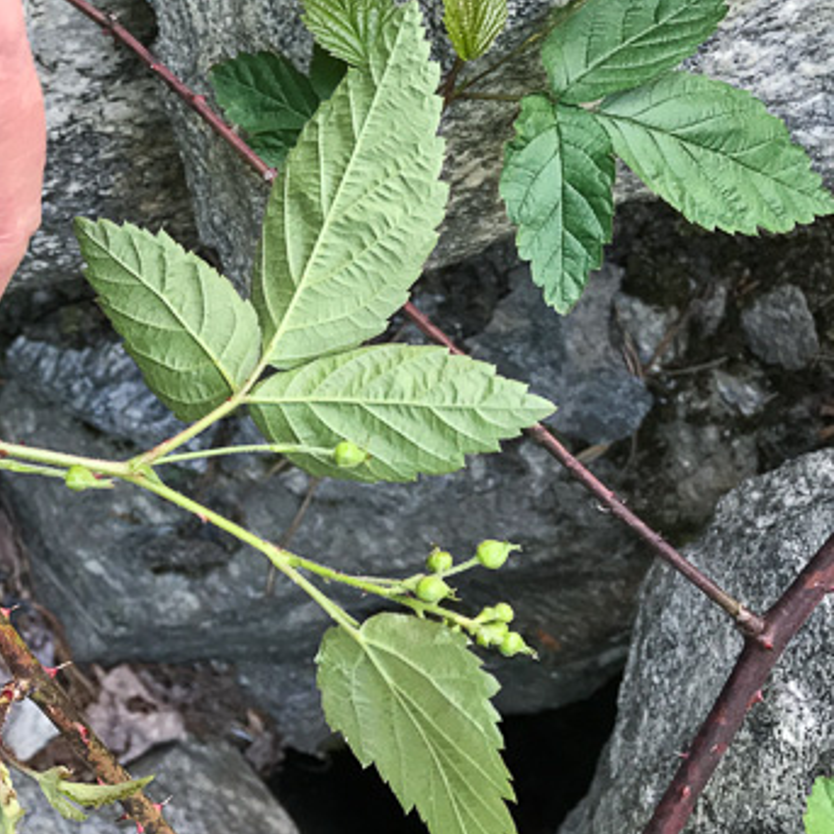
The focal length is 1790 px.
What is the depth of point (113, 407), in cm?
46.3
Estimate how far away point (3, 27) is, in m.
0.28
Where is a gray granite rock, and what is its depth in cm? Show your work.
Position in the image: (348, 526)
Edge pixels: (23, 531), (635, 584)
Size in pixels = sqrt((635 - 23)**2 + (584 - 531)**2) = 614 px
True size ~ 16.7 cm
Depth = focal length * true size / size in pixels = 1790 * 16.7 / 614 = 48.7 cm
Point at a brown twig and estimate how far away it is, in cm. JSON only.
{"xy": [412, 310], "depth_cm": 34.9}
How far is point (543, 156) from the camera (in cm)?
32.8
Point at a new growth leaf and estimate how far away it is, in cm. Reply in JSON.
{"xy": [426, 733], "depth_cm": 29.7}
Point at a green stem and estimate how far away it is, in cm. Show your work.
Position in the image: (249, 541)
Edge pixels: (132, 475), (358, 623)
Size in pixels = sqrt((358 - 132)**2 + (623 - 475)**2) = 270 px
True size ~ 4.3 cm
Depth = focal length * true size / size in pixels = 1790 * 4.3 / 270 = 28.5 cm
